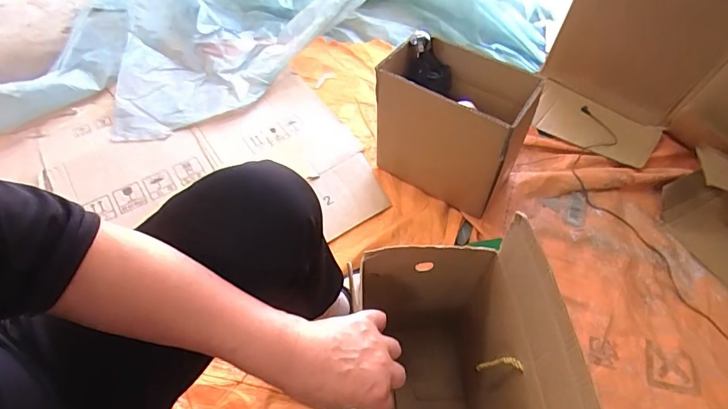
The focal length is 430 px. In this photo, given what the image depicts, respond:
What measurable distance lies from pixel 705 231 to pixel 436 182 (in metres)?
0.583

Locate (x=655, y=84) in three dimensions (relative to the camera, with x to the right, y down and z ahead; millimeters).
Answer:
(748, -307, 1108)

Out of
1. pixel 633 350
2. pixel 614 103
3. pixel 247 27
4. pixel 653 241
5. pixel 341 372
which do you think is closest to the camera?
pixel 341 372

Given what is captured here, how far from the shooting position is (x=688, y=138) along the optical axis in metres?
0.962

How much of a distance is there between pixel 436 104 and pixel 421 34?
166 mm

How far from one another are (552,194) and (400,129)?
0.368 metres

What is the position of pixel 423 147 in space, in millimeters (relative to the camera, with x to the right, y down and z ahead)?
(116, -111, 845)

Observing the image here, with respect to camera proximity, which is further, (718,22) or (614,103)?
(614,103)

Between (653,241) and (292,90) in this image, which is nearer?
(653,241)

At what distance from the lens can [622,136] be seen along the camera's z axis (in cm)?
103.4

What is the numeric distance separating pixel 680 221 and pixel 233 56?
1.127 m

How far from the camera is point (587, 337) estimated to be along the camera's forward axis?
767mm

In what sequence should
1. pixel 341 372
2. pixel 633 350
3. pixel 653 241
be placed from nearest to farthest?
pixel 341 372 → pixel 633 350 → pixel 653 241

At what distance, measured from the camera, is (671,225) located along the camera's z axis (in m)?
0.908

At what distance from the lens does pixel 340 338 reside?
1.183ft

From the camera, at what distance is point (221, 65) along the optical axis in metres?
1.153

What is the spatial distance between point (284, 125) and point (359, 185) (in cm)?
26.9

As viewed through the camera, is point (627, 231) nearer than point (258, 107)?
Yes

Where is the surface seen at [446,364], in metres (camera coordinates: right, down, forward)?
(0.126, 0.245, 0.661)

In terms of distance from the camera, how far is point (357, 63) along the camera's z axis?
3.914ft

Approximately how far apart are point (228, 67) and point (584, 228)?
3.140 ft

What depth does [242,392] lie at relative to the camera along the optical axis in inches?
27.46

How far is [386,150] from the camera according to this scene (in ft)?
2.979
